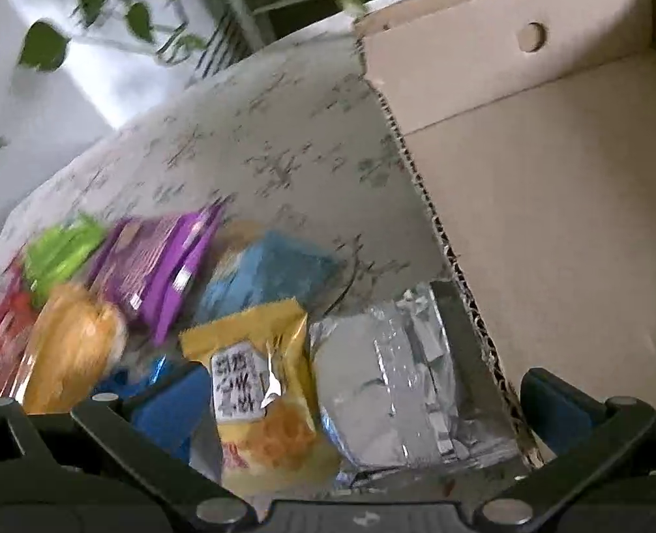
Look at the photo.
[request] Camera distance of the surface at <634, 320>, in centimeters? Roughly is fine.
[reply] 15
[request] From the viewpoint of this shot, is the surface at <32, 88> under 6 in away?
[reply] no
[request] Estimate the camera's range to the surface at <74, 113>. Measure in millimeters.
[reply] 398
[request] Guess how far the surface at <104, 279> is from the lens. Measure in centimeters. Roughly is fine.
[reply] 23
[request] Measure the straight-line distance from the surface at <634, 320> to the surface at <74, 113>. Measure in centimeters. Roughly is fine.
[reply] 46
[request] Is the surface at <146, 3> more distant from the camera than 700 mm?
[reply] no
